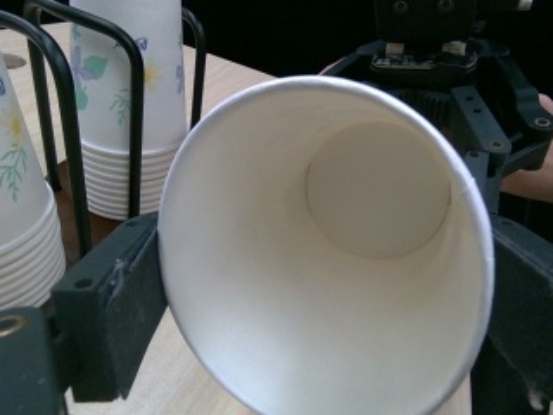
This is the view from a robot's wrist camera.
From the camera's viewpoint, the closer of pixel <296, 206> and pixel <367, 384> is pixel <367, 384>.
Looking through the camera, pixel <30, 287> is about 17.1 centimetres away.
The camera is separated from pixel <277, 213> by 10.6 centimetres.
